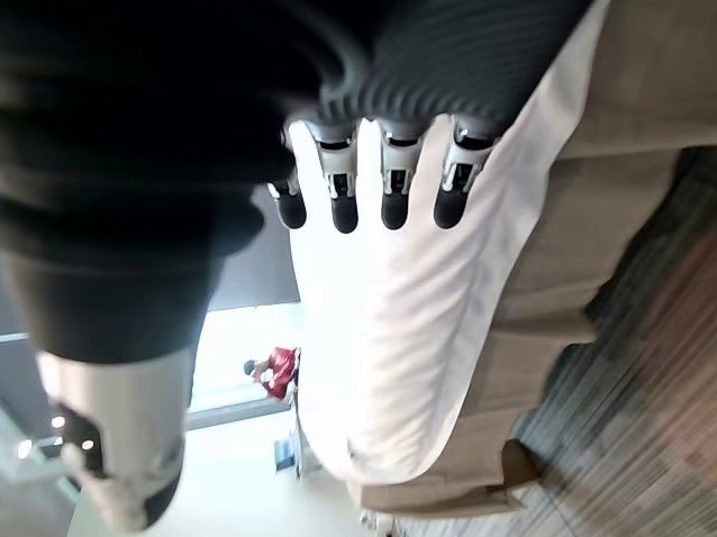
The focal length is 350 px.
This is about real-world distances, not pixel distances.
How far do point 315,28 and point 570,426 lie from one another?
1013 millimetres

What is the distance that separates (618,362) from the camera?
0.708 metres

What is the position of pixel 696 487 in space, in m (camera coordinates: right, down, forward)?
(0.564, 0.365, 0.585)

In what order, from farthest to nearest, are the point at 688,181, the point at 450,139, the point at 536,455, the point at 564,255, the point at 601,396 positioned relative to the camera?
the point at 536,455, the point at 601,396, the point at 688,181, the point at 564,255, the point at 450,139

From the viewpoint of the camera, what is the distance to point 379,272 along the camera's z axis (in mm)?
346

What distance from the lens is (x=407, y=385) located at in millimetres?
441

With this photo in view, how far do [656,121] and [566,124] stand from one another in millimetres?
91

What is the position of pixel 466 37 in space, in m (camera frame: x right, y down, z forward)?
(0.020, -0.042, 0.068)

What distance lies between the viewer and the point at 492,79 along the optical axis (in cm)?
7.8

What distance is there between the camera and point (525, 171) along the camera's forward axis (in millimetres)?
262

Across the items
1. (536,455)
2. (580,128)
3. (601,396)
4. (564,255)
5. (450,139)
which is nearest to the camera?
(450,139)

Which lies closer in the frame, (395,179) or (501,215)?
(395,179)

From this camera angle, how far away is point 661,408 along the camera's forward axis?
635 mm

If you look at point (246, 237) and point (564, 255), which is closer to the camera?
point (246, 237)

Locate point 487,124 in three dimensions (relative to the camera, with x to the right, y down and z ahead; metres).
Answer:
(0.033, -0.037, 0.095)

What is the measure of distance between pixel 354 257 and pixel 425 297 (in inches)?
3.55

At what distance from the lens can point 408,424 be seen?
50.4 cm

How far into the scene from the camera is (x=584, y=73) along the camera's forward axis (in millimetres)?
240

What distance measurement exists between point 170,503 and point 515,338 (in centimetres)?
46.4

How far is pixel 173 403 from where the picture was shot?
0.067 metres

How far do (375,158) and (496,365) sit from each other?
0.355m

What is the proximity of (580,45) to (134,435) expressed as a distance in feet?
0.962

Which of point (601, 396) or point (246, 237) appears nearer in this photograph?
point (246, 237)
